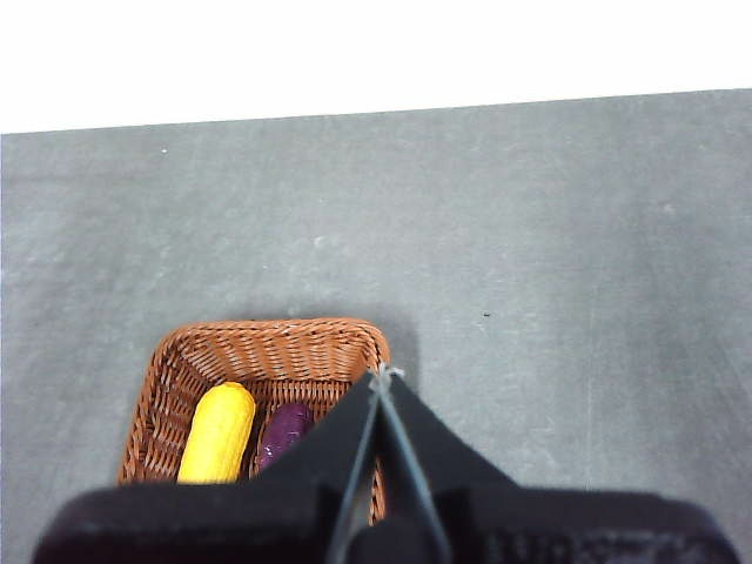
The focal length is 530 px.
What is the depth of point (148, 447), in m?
0.40
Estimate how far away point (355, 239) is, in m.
0.55
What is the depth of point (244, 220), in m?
0.58
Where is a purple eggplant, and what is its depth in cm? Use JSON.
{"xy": [284, 431], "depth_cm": 39.5}
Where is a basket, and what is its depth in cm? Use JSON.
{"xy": [269, 341], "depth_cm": 43.2}
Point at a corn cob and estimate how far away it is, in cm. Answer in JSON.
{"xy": [217, 431], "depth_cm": 39.9}
